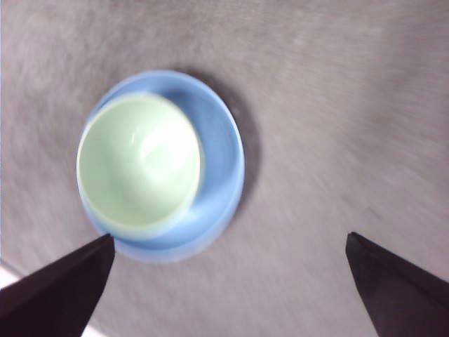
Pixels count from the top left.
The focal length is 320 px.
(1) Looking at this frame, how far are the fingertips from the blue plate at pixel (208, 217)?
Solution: about 0.206 m
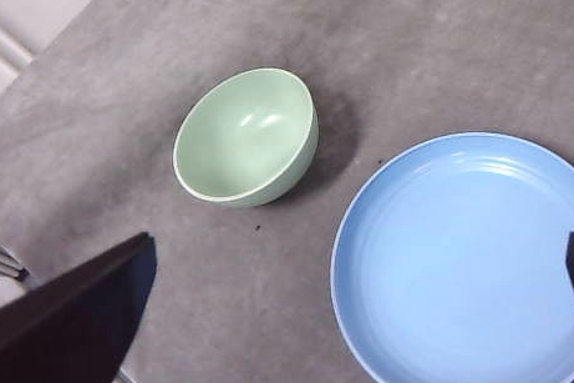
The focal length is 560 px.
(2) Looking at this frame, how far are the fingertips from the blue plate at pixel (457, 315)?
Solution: about 0.295 m
